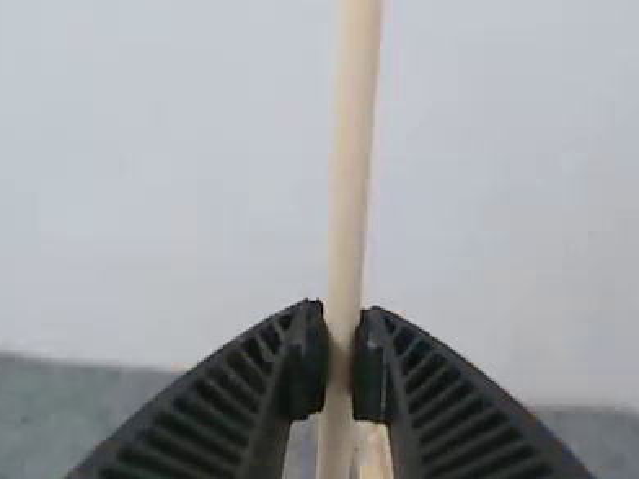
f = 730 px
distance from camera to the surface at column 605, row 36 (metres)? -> Maybe 0.375 metres.
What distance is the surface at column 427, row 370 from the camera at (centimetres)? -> Depth: 11.1 centimetres.
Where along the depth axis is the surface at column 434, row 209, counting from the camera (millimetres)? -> 454 millimetres, roughly.
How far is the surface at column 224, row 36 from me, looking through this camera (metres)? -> Approximately 0.426 metres.
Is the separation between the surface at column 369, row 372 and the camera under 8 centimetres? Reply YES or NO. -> NO.
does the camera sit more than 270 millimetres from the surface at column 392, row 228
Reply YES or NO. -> YES.
